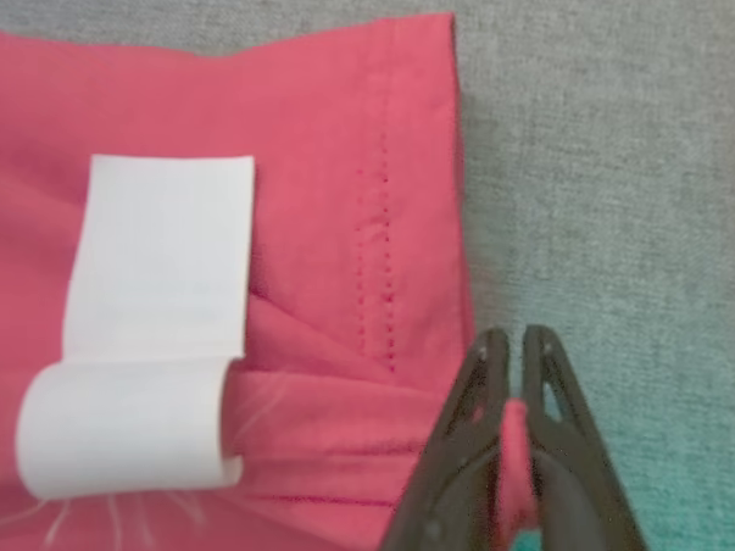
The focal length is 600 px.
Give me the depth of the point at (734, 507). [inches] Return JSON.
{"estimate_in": 3.7}
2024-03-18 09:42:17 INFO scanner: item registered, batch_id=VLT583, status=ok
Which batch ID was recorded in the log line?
VLT583
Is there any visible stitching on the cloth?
Yes, there is.
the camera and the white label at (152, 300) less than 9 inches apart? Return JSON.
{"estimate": true}
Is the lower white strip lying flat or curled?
Curled over
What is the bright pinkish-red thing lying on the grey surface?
It is a piece of pinkish-red fabric, possibly a garment.
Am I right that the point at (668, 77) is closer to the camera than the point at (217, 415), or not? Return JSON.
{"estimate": false}
